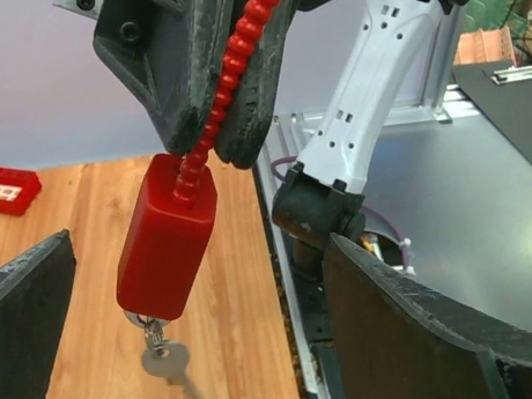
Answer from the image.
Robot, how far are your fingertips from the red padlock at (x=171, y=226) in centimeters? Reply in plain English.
I estimate 4.0 centimeters.

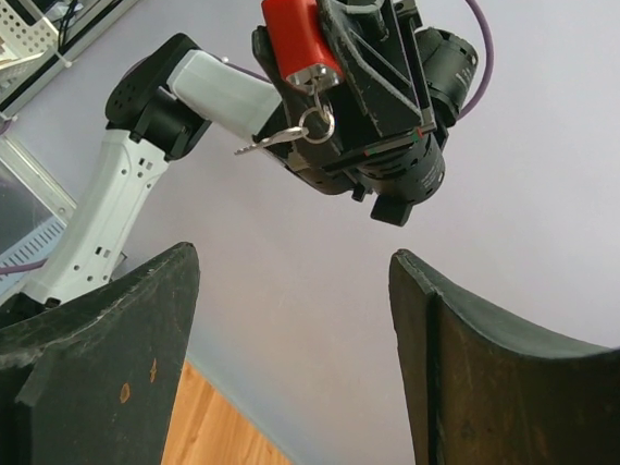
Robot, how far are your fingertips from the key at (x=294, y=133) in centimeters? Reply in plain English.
I estimate 7.0 centimeters.

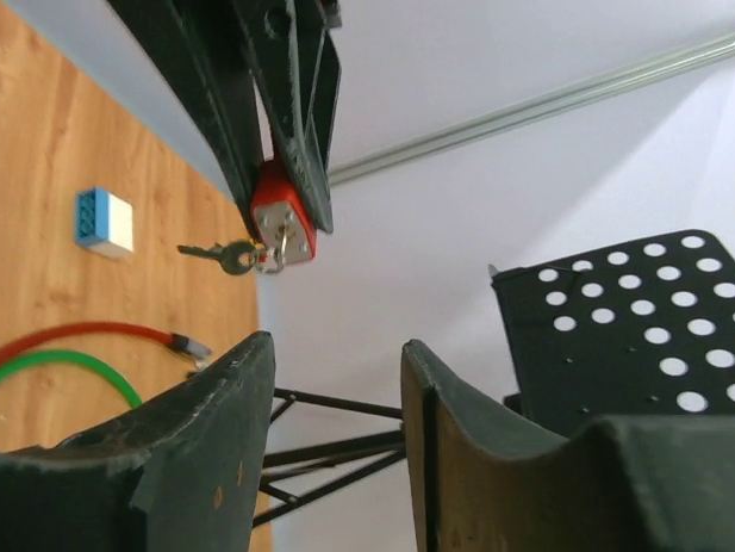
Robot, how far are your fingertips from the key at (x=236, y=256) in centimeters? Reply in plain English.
I estimate 6.4 centimeters.

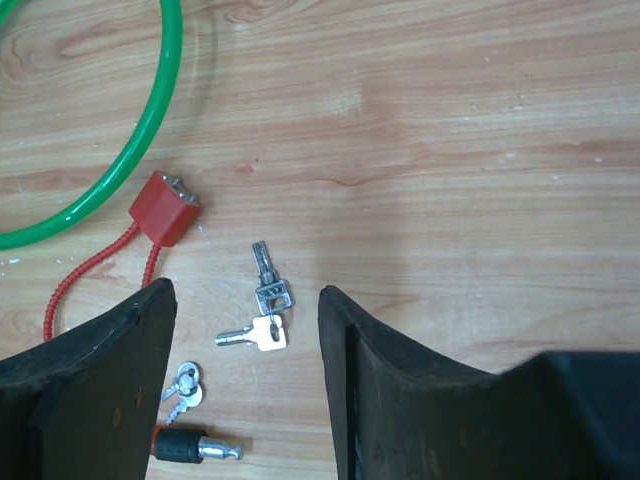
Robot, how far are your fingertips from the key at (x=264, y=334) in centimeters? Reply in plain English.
I estimate 9.2 centimeters.

